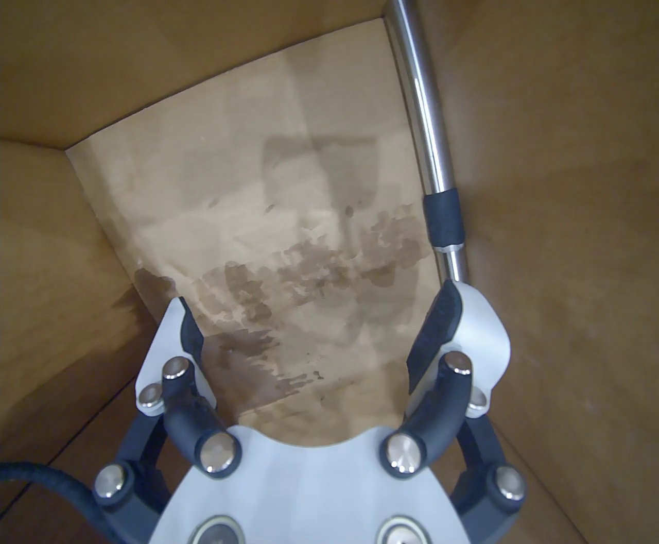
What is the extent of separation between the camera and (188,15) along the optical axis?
0.106 metres

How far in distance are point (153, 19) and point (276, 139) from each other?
0.276 feet

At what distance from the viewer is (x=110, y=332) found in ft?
0.510

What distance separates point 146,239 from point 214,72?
12.3 cm

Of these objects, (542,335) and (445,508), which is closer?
(445,508)

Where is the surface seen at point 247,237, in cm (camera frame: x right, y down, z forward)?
(-5.4, -2.7, 18.0)

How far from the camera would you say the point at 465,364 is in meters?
0.073

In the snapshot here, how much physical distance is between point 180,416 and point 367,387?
0.168 metres

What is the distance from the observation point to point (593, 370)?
105 millimetres

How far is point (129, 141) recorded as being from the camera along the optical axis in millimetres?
162

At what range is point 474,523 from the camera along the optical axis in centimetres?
5.6

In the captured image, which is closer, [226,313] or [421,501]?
[421,501]

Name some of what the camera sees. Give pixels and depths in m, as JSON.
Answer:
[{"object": "stained box floor", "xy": [232, 180], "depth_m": 0.172}, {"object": "shiny metal rod", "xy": [420, 102], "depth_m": 0.150}]

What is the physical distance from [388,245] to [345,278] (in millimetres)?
40

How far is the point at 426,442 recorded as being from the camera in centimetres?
5.8

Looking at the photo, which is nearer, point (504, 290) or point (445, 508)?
point (445, 508)

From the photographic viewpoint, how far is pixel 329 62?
15.6cm

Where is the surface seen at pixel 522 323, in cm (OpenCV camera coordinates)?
(11.9, 2.8, 14.3)
